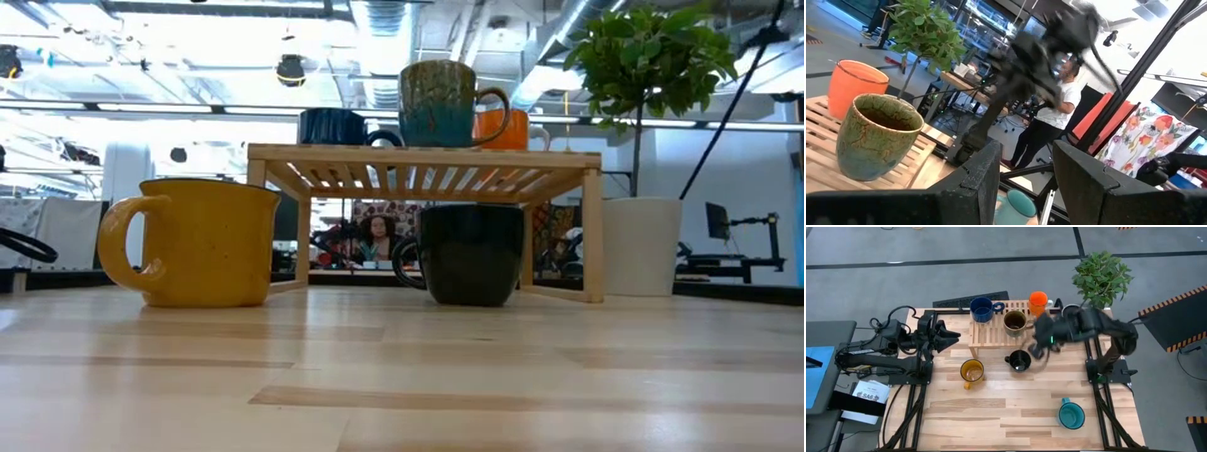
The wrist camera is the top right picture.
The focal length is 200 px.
**Question:** How far are the tips of the gripper jaws from the brown mug at pixel (877, 135)?
**Answer:** About 24.0 cm.

